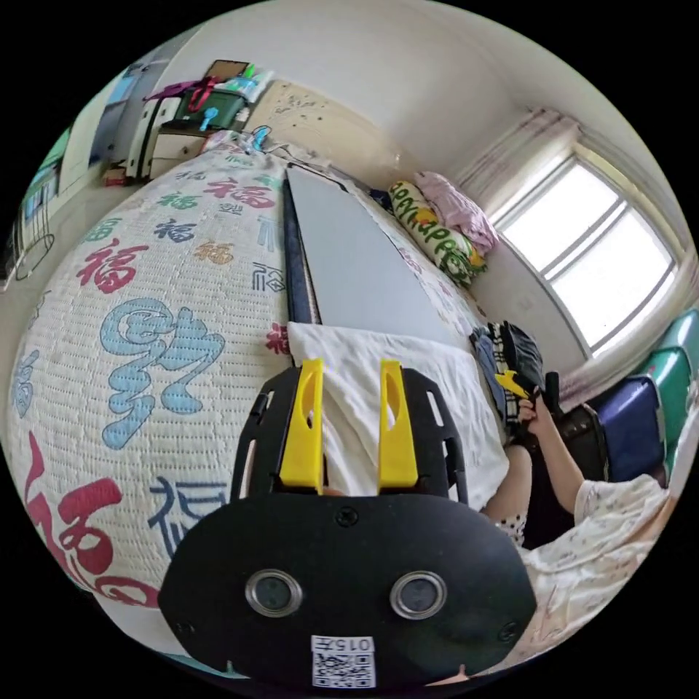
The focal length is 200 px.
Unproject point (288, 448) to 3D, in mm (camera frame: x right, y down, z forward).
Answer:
(-24, 35, 70)

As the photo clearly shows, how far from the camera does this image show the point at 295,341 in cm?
28.2

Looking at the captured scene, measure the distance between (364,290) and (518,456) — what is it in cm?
88.6

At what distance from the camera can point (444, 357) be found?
1.542 ft

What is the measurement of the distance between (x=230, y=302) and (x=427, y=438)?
1.100 feet

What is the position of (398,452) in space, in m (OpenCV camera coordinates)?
(0.017, 0.035, 0.069)

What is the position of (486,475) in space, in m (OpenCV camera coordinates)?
(0.308, 0.270, 0.359)

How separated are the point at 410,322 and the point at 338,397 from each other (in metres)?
0.356

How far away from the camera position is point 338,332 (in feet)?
1.112

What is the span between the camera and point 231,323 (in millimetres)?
275

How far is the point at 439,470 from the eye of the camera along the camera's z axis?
62 mm

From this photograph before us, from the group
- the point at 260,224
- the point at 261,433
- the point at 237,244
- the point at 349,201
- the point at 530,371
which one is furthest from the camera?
the point at 349,201

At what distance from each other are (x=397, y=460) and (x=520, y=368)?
922mm

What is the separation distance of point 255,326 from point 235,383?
0.099 m

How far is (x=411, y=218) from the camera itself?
154.9 cm

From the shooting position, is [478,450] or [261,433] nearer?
[261,433]

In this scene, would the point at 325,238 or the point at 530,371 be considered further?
the point at 530,371

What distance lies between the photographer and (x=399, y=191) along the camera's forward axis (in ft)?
5.402

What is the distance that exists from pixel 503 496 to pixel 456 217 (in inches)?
71.79

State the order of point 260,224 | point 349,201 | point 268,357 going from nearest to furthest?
1. point 268,357
2. point 260,224
3. point 349,201

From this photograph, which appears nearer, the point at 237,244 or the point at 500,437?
the point at 237,244

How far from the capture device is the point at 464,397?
0.430 metres

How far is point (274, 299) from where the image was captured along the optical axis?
34.3 cm
